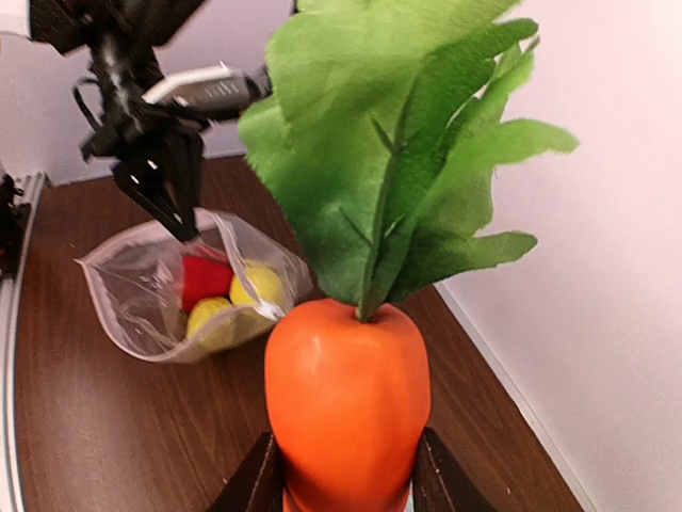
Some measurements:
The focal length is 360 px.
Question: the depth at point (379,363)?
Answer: about 7.6 cm

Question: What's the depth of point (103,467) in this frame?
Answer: about 31.2 cm

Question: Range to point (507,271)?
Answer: about 52.1 cm

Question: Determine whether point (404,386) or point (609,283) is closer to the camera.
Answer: point (404,386)

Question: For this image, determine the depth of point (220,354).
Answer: about 46.1 cm

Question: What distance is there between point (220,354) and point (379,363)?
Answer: about 44.0 cm

